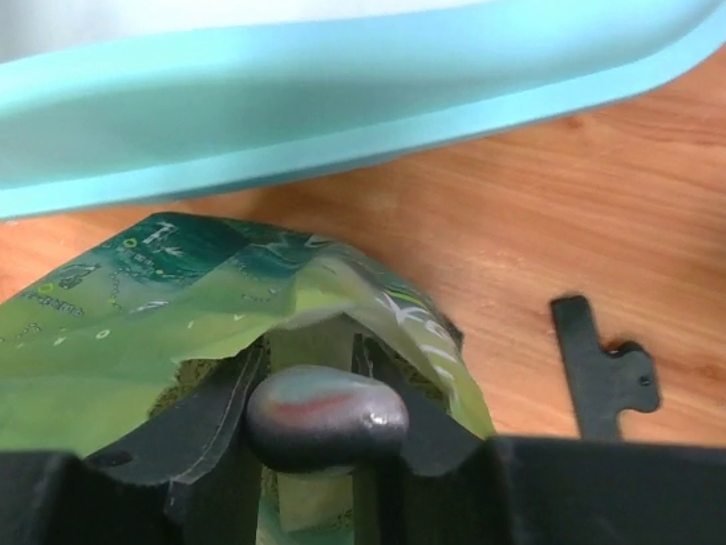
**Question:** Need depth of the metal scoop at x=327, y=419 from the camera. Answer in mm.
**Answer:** 89 millimetres

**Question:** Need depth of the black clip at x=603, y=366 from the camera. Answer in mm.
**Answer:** 332 millimetres

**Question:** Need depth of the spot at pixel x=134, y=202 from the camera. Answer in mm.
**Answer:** 257 millimetres

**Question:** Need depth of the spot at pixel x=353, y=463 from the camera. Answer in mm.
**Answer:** 91 millimetres

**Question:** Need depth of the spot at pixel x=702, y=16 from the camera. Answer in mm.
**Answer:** 237 millimetres

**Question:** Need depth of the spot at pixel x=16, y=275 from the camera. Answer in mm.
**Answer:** 354 millimetres

